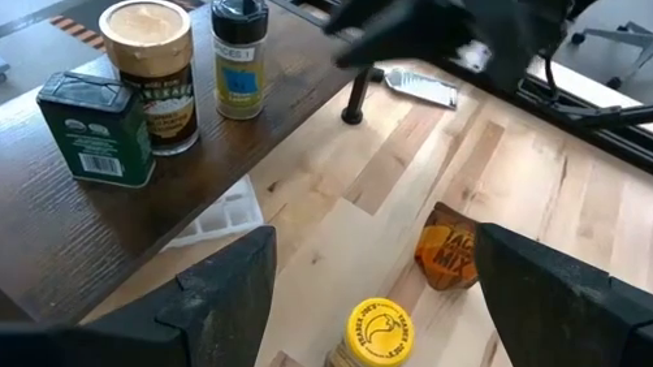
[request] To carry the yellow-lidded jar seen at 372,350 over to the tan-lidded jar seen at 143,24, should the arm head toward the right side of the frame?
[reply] no
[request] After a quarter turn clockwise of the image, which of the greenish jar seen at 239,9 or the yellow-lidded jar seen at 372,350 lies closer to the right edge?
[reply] the greenish jar
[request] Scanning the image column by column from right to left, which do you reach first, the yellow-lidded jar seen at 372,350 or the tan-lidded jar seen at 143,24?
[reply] the yellow-lidded jar
